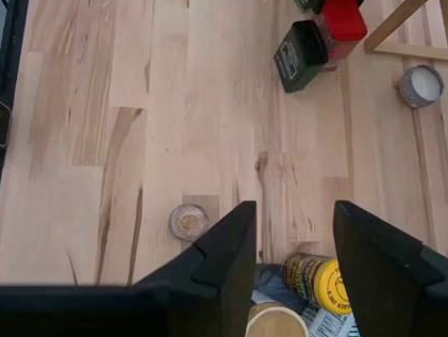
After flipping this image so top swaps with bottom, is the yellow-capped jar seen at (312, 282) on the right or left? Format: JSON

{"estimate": "right"}

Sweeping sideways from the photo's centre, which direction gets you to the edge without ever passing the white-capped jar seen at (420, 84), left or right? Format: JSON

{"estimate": "left"}

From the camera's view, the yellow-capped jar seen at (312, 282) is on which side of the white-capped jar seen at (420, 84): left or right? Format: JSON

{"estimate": "left"}

